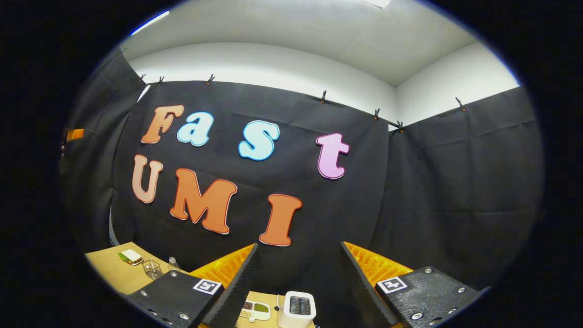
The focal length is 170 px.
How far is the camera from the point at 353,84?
1.88 meters

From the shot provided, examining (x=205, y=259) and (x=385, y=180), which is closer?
(x=205, y=259)

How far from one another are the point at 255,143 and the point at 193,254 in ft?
2.55

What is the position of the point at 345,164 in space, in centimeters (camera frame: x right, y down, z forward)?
(28.5, 0.3, 82.7)

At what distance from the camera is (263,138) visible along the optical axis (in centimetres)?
81.1

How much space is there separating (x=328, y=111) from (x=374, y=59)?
1.71 m

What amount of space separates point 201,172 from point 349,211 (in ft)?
2.59

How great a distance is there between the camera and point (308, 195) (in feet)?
2.52

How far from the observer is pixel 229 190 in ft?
2.40

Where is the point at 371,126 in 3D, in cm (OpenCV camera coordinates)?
(50.9, -27.7, 93.4)

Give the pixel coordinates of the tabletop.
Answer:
[114, 274]

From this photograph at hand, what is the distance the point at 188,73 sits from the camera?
4.931 ft

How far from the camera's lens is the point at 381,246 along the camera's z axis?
66.9 centimetres

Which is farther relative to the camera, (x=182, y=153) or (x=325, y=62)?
(x=325, y=62)

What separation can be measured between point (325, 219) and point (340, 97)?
169.1 cm

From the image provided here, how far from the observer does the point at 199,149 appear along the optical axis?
0.78m

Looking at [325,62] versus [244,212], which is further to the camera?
[325,62]

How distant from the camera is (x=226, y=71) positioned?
1.61 m
